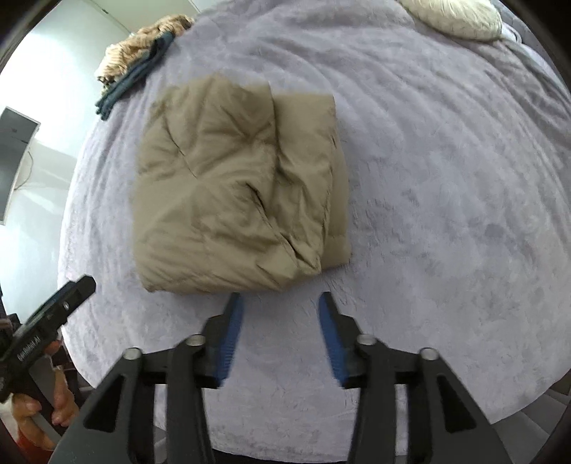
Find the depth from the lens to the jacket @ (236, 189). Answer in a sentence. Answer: The estimated depth of the jacket @ (236, 189) from the camera is 20.8 cm.
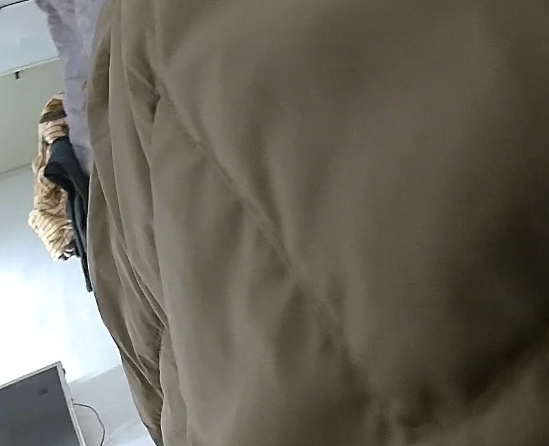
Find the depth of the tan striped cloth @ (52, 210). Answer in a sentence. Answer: The estimated depth of the tan striped cloth @ (52, 210) from the camera is 115.0 cm.
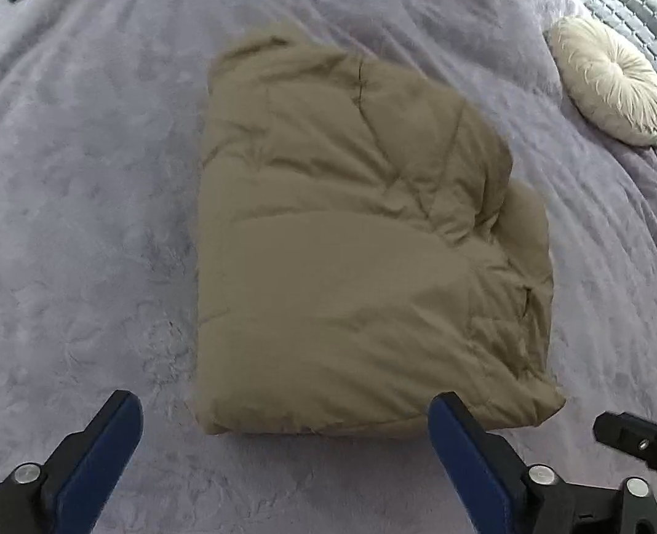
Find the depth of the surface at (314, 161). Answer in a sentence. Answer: The estimated depth of the surface at (314, 161) from the camera is 24.5 cm.
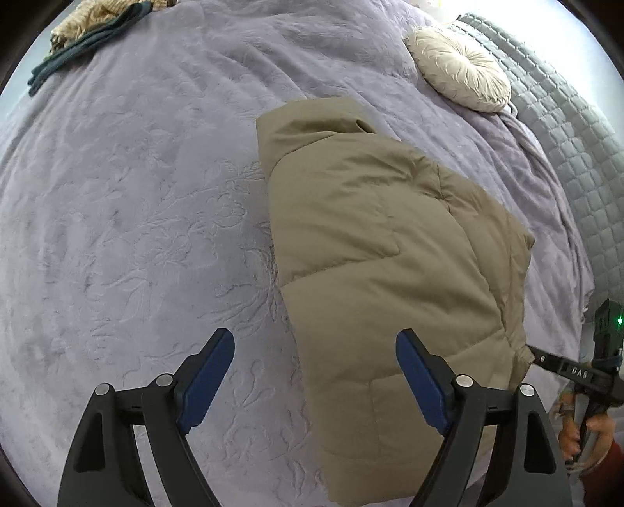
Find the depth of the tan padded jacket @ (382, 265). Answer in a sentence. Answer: The estimated depth of the tan padded jacket @ (382, 265) from the camera is 15.2 cm.
